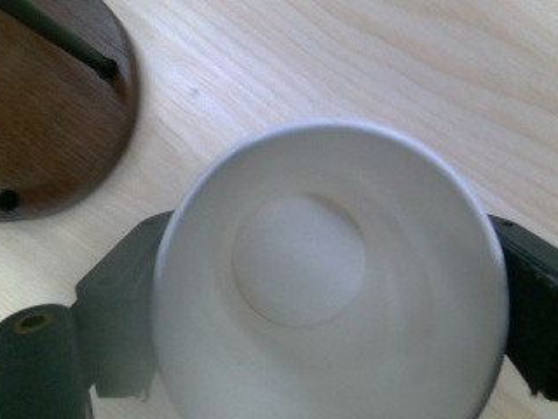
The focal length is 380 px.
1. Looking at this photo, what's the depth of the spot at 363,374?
9.3 cm
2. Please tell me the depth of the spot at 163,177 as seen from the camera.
15.7 cm
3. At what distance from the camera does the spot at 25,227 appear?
16.0 cm
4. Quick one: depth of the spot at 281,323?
13.3 cm
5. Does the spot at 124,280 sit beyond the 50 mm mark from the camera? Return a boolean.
True
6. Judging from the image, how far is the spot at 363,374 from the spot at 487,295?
3.6 cm
